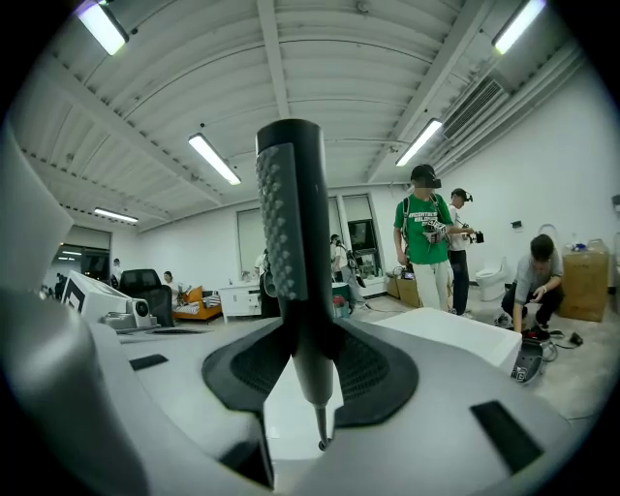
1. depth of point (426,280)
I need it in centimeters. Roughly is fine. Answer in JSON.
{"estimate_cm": 114}
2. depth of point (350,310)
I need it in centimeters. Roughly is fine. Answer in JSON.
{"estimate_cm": 261}
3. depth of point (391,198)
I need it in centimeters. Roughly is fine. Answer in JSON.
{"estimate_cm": 351}
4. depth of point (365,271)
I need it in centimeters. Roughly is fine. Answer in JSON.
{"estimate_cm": 355}
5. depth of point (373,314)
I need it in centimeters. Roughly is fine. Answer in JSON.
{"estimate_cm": 239}
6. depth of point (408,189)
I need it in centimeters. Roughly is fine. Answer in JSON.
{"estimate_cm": 337}
